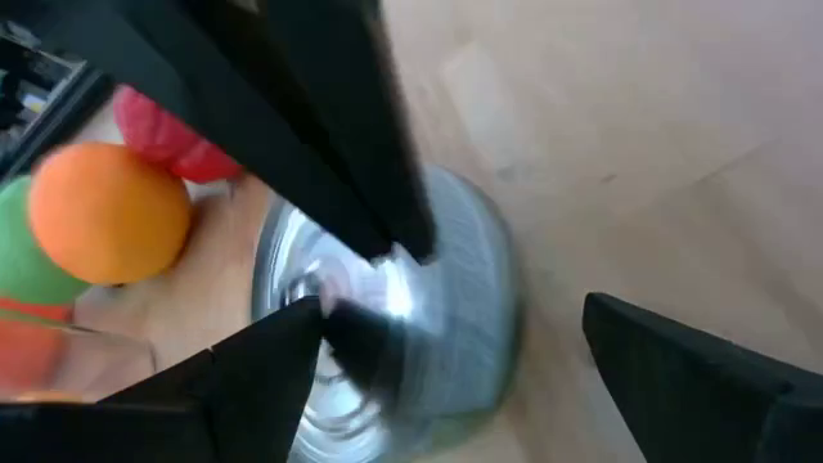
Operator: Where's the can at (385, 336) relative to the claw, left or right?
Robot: left
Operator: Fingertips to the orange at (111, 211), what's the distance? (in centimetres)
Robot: about 18.4 centimetres
